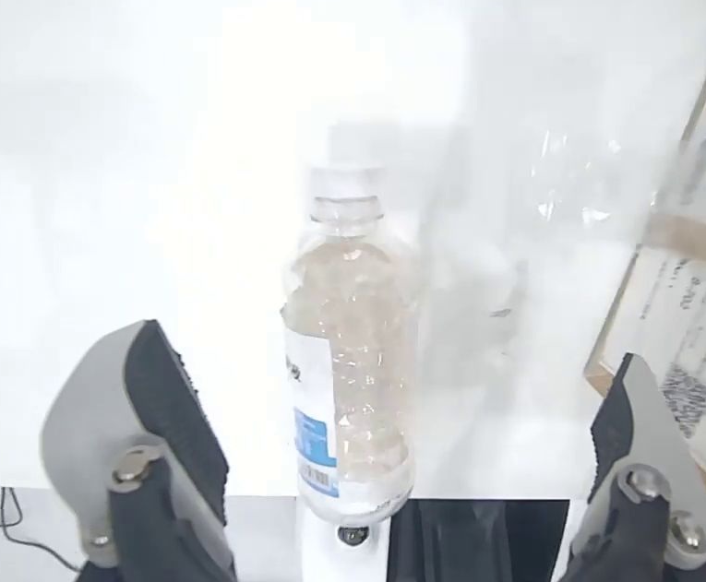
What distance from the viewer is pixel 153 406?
0.324 ft

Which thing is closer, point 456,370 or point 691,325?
point 691,325

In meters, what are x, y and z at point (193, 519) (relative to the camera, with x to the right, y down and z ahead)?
(-0.030, 0.043, 0.081)

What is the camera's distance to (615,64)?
21.2 cm

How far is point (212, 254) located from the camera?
0.239 meters

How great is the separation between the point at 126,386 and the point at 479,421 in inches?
9.36

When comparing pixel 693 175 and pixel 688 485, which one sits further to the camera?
pixel 693 175

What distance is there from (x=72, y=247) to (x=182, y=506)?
20.0 centimetres

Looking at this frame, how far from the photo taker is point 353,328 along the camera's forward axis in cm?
17.9

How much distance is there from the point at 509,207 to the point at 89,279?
0.225 m

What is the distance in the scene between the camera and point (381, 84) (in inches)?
8.44

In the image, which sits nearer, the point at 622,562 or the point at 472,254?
the point at 622,562

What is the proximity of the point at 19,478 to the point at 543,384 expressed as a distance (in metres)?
0.343

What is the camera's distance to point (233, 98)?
21.5cm

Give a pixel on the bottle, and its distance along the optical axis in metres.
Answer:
[350, 362], 0.182 metres

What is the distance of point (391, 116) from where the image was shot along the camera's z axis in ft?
0.719

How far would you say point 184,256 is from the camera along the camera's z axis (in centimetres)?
23.9

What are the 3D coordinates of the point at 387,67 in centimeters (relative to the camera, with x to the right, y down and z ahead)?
(1.6, -10.3, 21.2)
